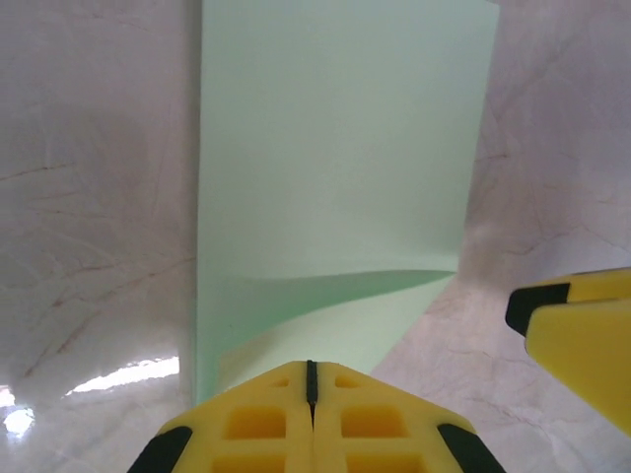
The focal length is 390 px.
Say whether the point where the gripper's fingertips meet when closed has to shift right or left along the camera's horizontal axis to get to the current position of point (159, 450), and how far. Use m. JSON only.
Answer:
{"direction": "left", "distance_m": 0.023}

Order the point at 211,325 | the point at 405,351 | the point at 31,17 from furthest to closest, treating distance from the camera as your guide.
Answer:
the point at 405,351 > the point at 211,325 > the point at 31,17

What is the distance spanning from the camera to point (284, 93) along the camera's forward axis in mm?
113

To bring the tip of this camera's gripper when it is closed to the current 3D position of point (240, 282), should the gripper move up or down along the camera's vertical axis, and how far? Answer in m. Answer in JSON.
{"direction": "up", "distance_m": 0.022}

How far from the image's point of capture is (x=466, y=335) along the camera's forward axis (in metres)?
0.179

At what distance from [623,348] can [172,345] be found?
11.7 centimetres

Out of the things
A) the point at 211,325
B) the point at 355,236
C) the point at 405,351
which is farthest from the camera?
the point at 405,351

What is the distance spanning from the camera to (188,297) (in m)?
0.111

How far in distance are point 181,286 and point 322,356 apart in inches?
2.34

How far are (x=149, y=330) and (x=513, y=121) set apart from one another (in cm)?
16.5

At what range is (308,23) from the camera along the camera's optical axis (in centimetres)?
11.3

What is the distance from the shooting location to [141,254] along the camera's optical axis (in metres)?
0.103

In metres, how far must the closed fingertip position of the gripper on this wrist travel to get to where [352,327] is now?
0.055

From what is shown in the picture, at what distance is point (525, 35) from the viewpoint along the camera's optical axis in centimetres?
16.0

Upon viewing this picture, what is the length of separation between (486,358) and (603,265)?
110 millimetres

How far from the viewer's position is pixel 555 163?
18.8 cm

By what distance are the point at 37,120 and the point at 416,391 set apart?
0.543 ft

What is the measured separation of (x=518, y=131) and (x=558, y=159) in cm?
3.7

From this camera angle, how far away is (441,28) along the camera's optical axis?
0.452ft

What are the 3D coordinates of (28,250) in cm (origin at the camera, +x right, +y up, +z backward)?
(-6.6, -0.3, -9.0)

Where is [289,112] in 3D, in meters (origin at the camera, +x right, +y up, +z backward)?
(-0.006, 0.037, -0.115)

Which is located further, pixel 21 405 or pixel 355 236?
pixel 355 236

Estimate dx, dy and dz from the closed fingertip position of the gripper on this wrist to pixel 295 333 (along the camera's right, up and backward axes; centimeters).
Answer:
(-0.6, 0.2, -4.1)

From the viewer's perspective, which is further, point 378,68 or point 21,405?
point 378,68

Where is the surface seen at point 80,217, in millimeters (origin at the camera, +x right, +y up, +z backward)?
(-56, 5, -94)

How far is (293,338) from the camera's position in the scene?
5.25 inches

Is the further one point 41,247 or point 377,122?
point 377,122
